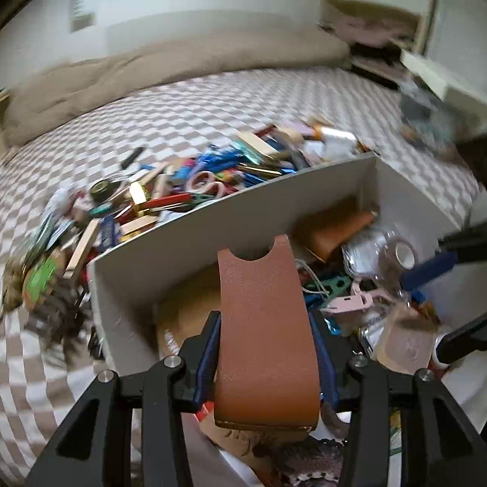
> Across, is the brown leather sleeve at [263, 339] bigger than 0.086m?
nope
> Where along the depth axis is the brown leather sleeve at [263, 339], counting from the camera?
0.096m
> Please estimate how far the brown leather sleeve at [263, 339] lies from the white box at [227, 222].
0.110m
